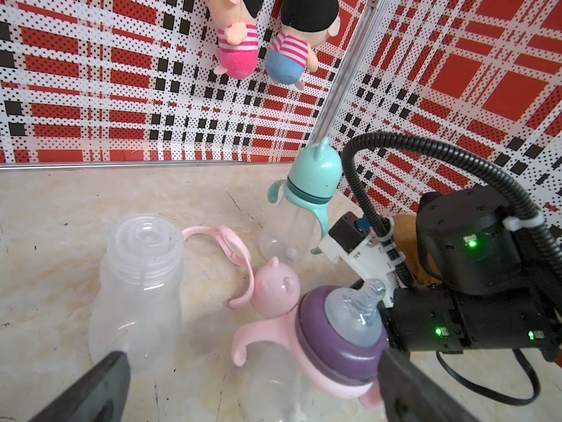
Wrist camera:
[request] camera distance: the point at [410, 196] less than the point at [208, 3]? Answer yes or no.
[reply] No
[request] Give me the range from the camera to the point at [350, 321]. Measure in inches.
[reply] 6.8
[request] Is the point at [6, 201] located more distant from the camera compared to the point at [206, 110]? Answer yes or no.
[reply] No
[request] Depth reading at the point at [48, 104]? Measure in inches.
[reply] 15.6
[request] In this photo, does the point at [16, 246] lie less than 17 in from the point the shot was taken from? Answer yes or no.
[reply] Yes
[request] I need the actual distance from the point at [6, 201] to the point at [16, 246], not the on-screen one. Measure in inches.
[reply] 3.6
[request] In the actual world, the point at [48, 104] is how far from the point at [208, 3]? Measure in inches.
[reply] 12.1
